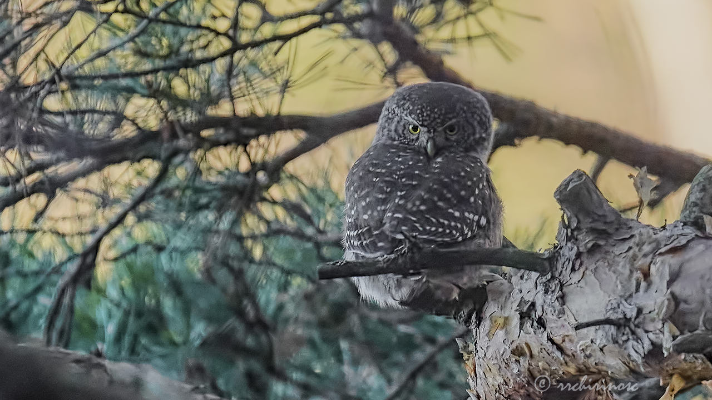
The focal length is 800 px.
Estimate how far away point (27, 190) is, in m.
0.647
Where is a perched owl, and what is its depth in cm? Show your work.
Location: (423, 187)
Opposite edges: (386, 304), (455, 85)
Span in pixels = sqrt((455 - 386)^2 + (304 - 85)^2) = 230 px
Physical span: about 14.4 cm
Distance from the camera = focal length * physical span / span in pixels = 800 * 14.4 / 230 = 50.1 cm
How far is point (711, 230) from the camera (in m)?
0.373
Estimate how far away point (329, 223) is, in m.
0.715
